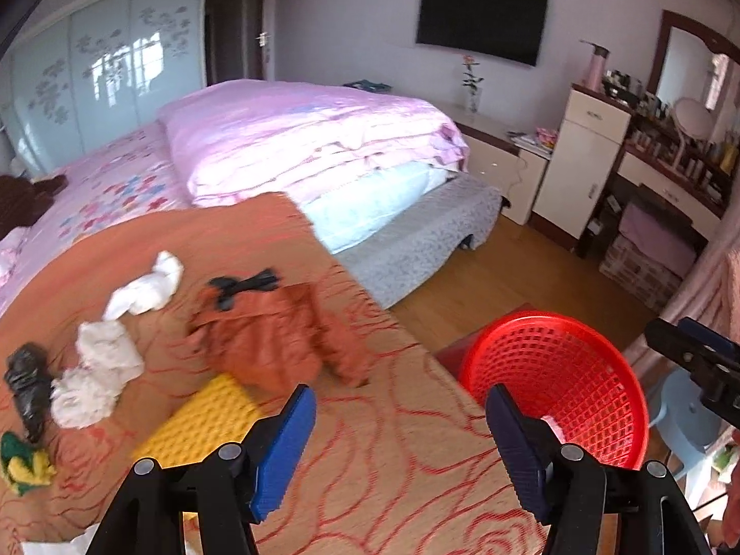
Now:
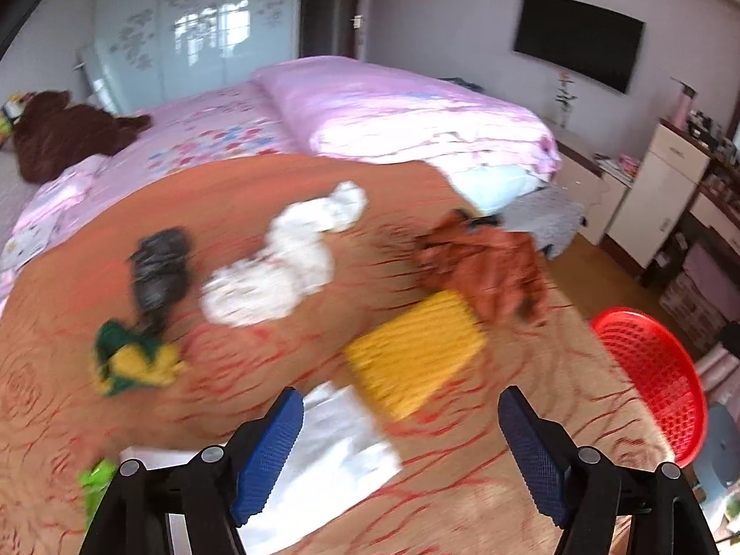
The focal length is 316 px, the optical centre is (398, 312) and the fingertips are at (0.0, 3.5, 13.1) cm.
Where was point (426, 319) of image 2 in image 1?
[197, 414]
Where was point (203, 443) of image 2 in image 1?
[77, 533]
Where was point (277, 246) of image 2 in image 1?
[83, 353]
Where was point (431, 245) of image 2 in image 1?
[197, 328]
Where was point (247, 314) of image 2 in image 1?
[81, 418]
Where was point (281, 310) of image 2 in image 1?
[105, 410]
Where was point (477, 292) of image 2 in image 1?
[256, 370]
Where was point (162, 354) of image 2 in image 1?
[35, 462]
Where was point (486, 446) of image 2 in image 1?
[279, 546]
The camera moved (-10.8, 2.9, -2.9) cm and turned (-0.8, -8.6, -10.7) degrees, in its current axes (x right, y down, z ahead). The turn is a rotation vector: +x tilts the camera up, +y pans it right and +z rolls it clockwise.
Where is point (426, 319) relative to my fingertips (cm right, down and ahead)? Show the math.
Same point in image 1: (197, 414)
Lens distortion: too large to triangulate
Depth ≈ 17.9 cm
Right of the camera = (x - centre x) * depth / focal length = (426 - 398) * 17.9 / 316 = 1.6 cm
Down from the camera = (y - centre y) * depth / focal length = (319 - 312) * 17.9 / 316 = 0.4 cm
Offset = (right, down, depth) - fingertips = (1.6, 0.4, 17.9) - (0.0, 3.5, 13.1) = (1.6, -3.1, 4.8) cm
Between the fingers? no
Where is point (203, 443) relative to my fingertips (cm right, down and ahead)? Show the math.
Same point in image 1: (77, 533)
Lens distortion: too large to triangulate
Depth ≈ 13.6 cm
Right of the camera ≈ -10.5 cm
Down from the camera ≈ 7.1 cm
Offset = (right, down, depth) - fingertips = (-10.5, 7.1, 13.6) - (0.0, 3.5, 13.1) = (-10.5, 3.6, 0.5) cm
Between the fingers? no
